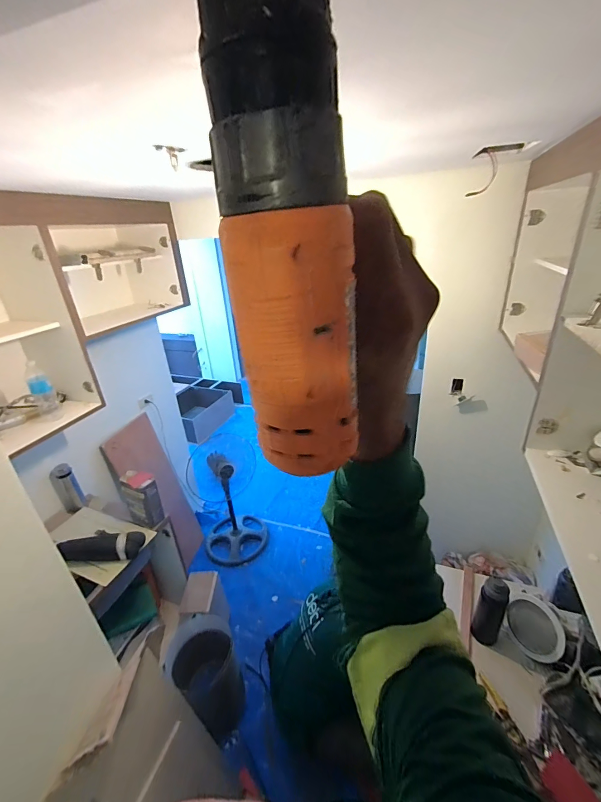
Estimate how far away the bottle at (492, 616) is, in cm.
112.3
